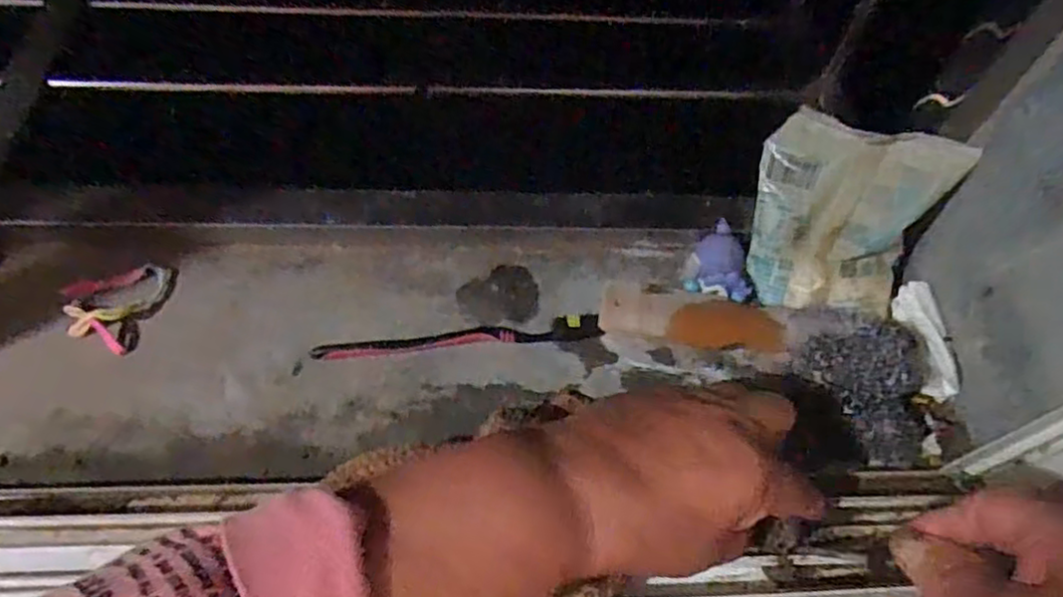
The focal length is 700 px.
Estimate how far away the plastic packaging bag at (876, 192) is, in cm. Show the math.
Edges: (759, 162), (978, 162)
True size: about 14.7 cm
Apparent size = 978 - 759 = 219 px
Distance from the camera = focal length * true size / apparent size = 700 * 14.7 / 219 = 47.0 cm
